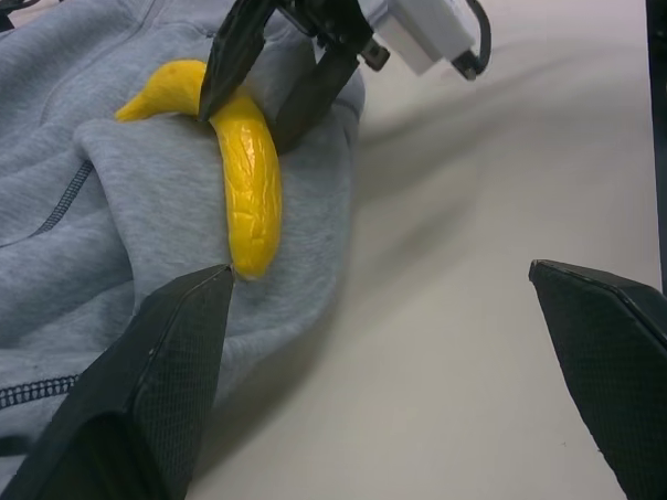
> Of the two, the spot at (204, 195) and the spot at (420, 272), which is closest to the camera? Answer in a sentence.
Weighing the spot at (204, 195) against the spot at (420, 272) for camera distance, the nearer is the spot at (204, 195).
> What distance is there between the spot at (370, 331) and the spot at (605, 346)? Answer in a sentence.
The direct distance between the spot at (370, 331) and the spot at (605, 346) works out to 130 mm.
> What's the straight distance from the spot at (420, 272) over to the spot at (296, 382)? Answer in a sentence.
The distance from the spot at (420, 272) to the spot at (296, 382) is 81 mm.
> What depth does the camera see the spot at (416, 321) at? Tell me briefly.
The spot at (416, 321) is at a depth of 202 mm.
> Please tell me the depth of the spot at (605, 346) as seen from the camera. Answer in a sentence.
Seen from the camera, the spot at (605, 346) lies at a depth of 74 mm.
